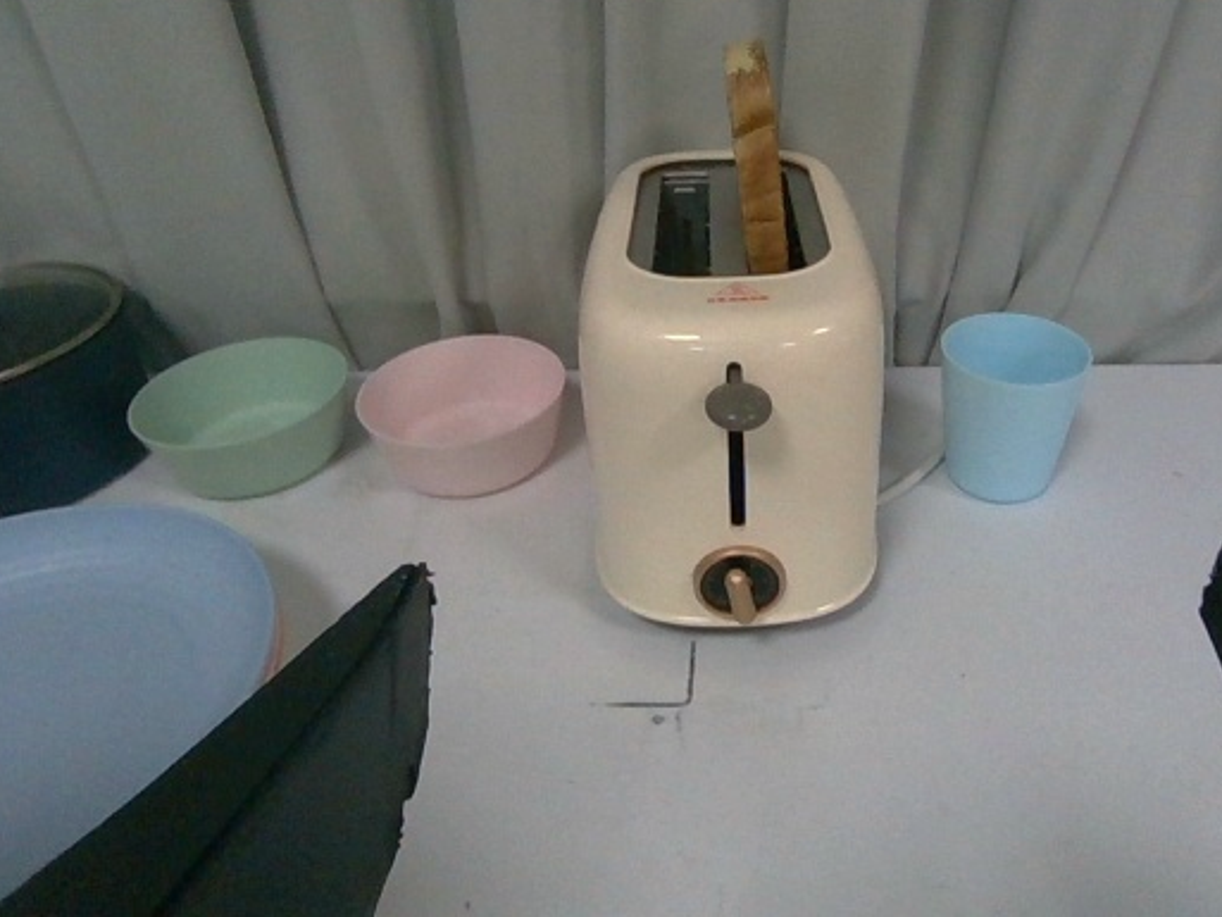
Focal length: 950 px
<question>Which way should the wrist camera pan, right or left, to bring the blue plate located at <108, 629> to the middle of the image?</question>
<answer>left</answer>
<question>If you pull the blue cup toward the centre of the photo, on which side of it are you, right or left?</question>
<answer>left</answer>
